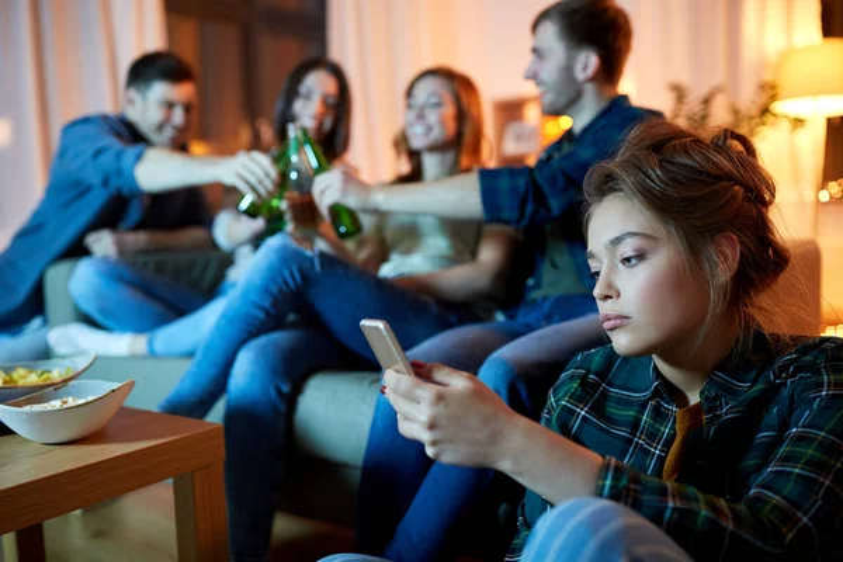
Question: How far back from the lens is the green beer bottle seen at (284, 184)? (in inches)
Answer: 86.8 in

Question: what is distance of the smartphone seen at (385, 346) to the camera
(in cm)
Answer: 140.8 cm

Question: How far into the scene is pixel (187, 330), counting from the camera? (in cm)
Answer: 224.0 cm

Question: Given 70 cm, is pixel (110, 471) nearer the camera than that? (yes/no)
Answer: no

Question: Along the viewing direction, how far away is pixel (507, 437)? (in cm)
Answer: 132.5 cm

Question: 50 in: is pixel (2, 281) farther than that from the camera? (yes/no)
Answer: yes

